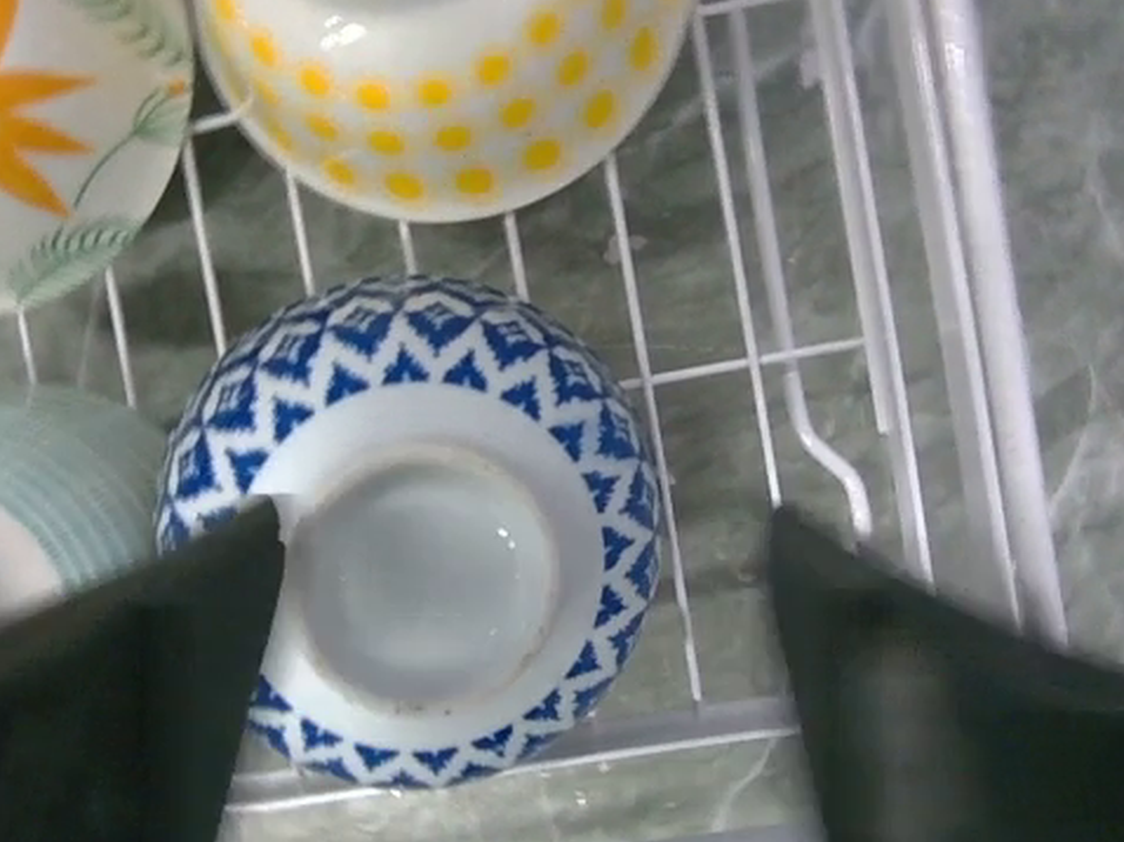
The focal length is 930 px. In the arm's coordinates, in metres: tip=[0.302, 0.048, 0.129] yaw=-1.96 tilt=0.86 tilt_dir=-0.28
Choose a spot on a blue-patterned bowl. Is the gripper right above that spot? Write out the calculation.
Blue-patterned bowl: pixel (450, 455)
Going straight down, the gripper lands at: (558, 489)
Gap right in the image ≈ -0.017 m
Gap up in the image ≈ 0.007 m
Image right, in the arm's axes = (cos(yaw), sin(yaw)) = (cos(-1.96), sin(-1.96)) = (-0.379, -0.925)
Image up, in the arm's axes = (-sin(yaw), cos(yaw)) = (0.925, -0.379)
Move = gap right × image right + gap up × image up = -0.017 × (-0.379, -0.925) + 0.007 × (0.925, -0.379) = (0.013, 0.013) m
New position = tip + move = (0.302, 0.048) + (0.013, 0.013) = (0.315, 0.061) m
Distance to move = √(0.013² + 0.013²) = 0.018 m
Lined up (within 0.02 m)? 0.018 < 0.02, so yes
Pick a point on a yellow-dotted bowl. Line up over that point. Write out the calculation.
Yellow-dotted bowl: pixel (443, 22)
Going straight down, the gripper lands at: (558, 489)
Gap right in the image ≈ -0.022 m
Gap up in the image ≈ 0.088 m
Image right, in the arm's axes = (cos(yaw), sin(yaw)) = (cos(-1.96), sin(-1.96)) = (-0.379, -0.925)
Image up, in the arm's axes = (-sin(yaw), cos(yaw)) = (0.925, -0.379)
Move = gap right × image right + gap up × image up = -0.022 × (-0.379, -0.925) + 0.088 × (0.925, -0.379) = (0.090, -0.013) m
New position = tip + move = (0.302, 0.048) + (0.090, -0.013) = (0.392, 0.035) m
Distance to move = √(0.090² + (-0.013)²) = 0.091 m
Already lined up (within 0.02 m)? 0.091 ≥ 0.02, so no
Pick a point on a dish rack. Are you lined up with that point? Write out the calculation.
Dish rack: pixel (960, 128)
Going straight down, the gripper lands at: (558, 489)
Gap right in the image ≈ 0.061 m
Gap up in the image ≈ 0.055 m
Image right, in the arm's axes = (cos(yaw), sin(yaw)) = (cos(-1.96), sin(-1.96)) = (-0.379, -0.925)
Image up, in the arm's axes = (-sin(yaw), cos(yaw)) = (0.925, -0.379)
Move = gap right × image right + gap up × image up = 0.061 × (-0.379, -0.925) + 0.055 × (0.925, -0.379) = (0.028, -0.077) m
New position = tip + move = (0.302, 0.048) + (0.028, -0.077) = (0.330, -0.029) m
Distance to move = √(0.028² + (-0.077)²) = 0.082 m
Lined up (within 0.02 m)? 0.082 ≥ 0.02, so no
